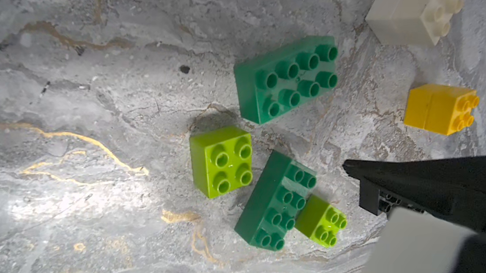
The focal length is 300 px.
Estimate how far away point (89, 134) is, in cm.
14.5
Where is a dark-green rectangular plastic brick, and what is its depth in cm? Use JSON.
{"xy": [283, 78], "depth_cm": 16.6}
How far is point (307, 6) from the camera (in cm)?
18.3
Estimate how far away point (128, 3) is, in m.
0.135
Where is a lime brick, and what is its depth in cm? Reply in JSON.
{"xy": [319, 223], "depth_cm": 23.5}
